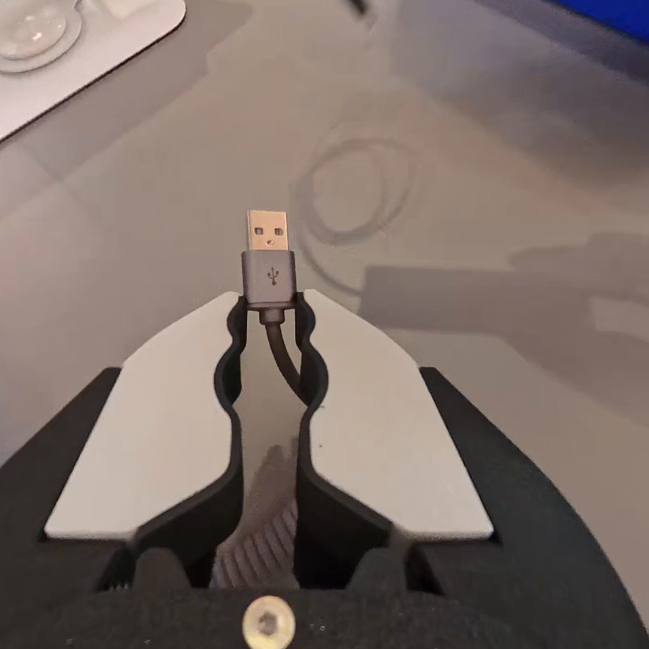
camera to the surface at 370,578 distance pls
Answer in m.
0.057
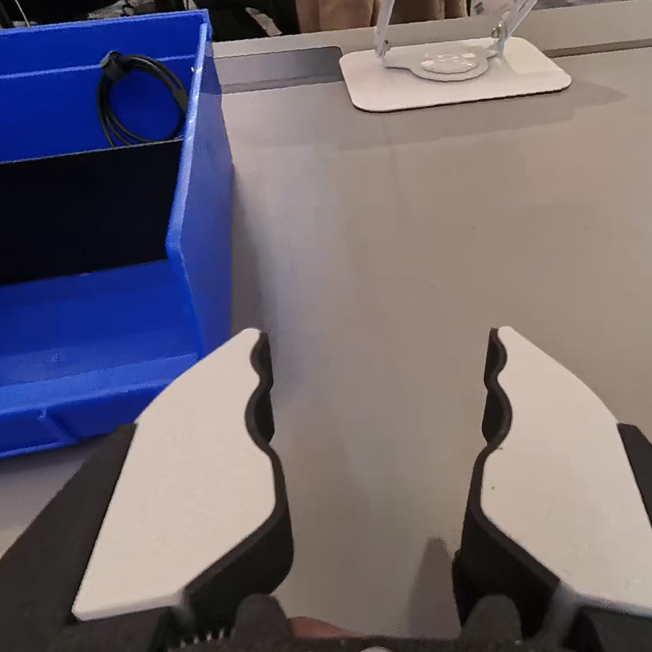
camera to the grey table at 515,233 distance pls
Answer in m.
0.300
